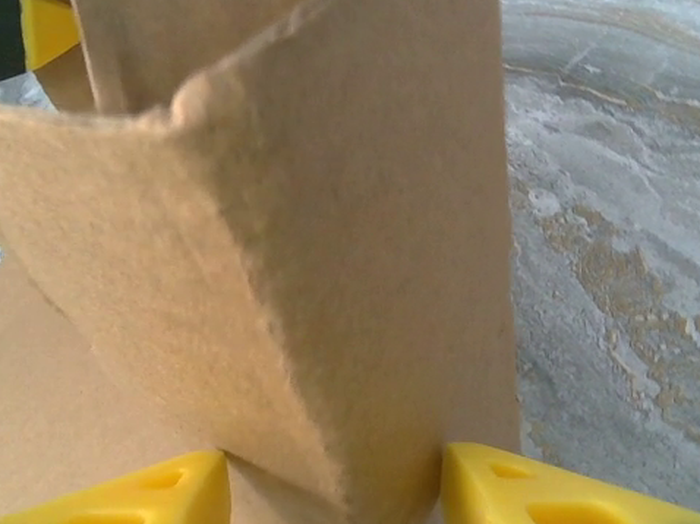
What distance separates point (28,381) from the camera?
About 30.9 cm.
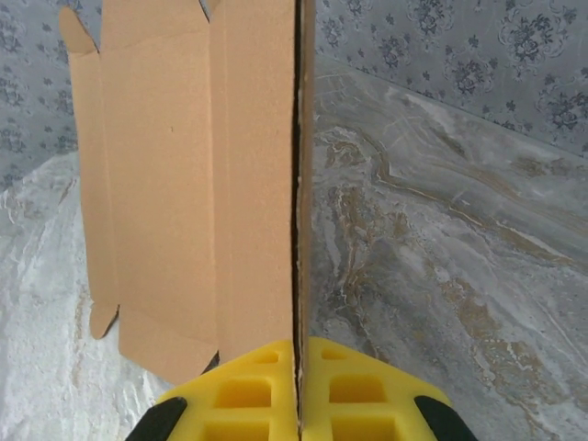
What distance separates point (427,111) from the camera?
About 46.6 cm.
